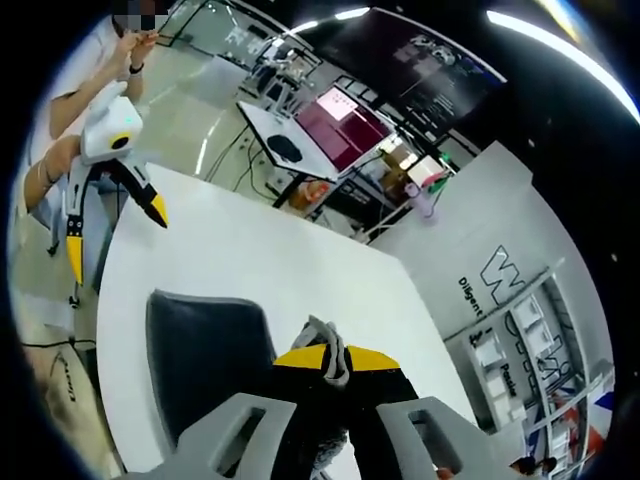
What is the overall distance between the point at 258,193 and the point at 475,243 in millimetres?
2551

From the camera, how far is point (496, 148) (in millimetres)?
1944

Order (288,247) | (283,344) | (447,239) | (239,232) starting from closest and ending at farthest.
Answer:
(283,344), (239,232), (288,247), (447,239)

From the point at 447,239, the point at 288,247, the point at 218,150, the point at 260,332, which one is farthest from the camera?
the point at 447,239

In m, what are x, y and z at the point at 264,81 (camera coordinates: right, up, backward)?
(-1.661, 4.082, -3.723)

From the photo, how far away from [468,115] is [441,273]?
234.3 centimetres

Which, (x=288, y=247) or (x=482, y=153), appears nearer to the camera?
(x=288, y=247)

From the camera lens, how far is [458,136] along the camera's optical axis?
2.889 meters

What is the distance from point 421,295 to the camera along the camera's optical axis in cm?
252.2

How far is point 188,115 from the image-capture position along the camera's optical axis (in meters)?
1.921

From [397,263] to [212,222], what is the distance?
0.920 meters

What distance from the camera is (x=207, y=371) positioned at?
0.593ft

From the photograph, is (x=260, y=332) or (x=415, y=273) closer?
(x=260, y=332)

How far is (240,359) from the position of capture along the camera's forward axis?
0.729 ft

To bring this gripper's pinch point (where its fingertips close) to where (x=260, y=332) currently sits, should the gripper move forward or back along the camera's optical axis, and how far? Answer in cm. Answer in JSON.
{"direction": "forward", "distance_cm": 13.2}

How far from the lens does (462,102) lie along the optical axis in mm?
383

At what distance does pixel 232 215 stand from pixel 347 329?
34.8 cm

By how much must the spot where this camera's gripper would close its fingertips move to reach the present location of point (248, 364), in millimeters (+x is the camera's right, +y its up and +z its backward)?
(-118, -90, -98)

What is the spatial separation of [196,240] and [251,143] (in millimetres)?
2897

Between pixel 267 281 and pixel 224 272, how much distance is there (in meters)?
0.085

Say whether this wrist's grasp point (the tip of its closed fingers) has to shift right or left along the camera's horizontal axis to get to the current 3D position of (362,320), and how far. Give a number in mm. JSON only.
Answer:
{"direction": "right", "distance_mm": 64}

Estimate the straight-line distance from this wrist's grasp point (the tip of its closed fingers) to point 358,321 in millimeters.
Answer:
396

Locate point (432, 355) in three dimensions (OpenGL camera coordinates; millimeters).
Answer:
(396, -421, -704)

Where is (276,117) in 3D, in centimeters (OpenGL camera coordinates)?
(-20.3, 47.6, -63.6)

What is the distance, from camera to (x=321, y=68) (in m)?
4.429

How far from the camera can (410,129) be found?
142.08 inches

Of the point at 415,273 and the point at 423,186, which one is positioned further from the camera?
the point at 415,273
